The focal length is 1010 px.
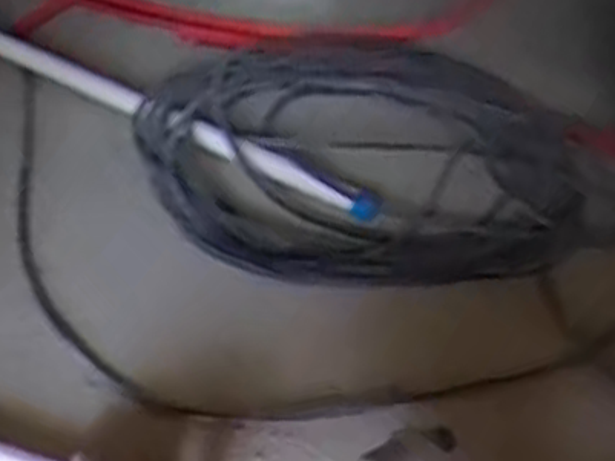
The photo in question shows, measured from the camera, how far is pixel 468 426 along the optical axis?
0.84 meters

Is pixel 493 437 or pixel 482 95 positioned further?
pixel 482 95

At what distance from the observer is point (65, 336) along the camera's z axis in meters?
0.82

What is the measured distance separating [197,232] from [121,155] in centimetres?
13.0

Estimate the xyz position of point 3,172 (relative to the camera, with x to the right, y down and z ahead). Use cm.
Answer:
(-30.8, -5.9, 100.9)

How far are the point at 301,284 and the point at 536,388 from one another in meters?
0.22

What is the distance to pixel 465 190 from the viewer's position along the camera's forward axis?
3.395 ft

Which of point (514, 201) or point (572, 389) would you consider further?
point (514, 201)

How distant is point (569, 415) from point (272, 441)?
0.774 feet

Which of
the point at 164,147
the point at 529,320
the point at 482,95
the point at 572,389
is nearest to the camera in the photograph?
the point at 572,389

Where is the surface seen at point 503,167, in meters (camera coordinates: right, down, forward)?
(0.201, -0.065, 1.061)

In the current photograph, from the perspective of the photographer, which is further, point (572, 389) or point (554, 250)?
point (554, 250)

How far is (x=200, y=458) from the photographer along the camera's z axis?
2.420 ft

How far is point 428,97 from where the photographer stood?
45.34 inches

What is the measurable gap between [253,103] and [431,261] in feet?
0.91

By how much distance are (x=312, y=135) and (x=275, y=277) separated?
0.746ft

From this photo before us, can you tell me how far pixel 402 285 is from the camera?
0.94 meters

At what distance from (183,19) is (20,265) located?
20.99 inches

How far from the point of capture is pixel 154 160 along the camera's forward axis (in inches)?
38.93

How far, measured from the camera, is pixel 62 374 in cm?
79.9

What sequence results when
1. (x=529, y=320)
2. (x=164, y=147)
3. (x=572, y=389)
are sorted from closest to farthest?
(x=572, y=389), (x=529, y=320), (x=164, y=147)

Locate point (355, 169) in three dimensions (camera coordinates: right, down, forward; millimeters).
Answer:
(50, -65, 1079)

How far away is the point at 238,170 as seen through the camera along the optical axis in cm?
100.4
